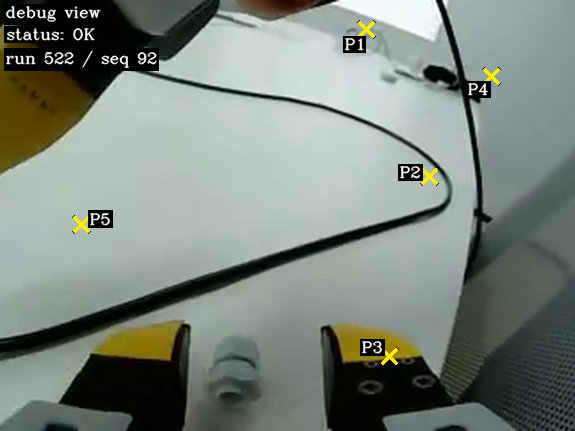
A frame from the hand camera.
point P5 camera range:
0.206 metres.
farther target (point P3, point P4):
Point P4.
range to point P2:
0.476 metres.
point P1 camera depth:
2.338 metres.
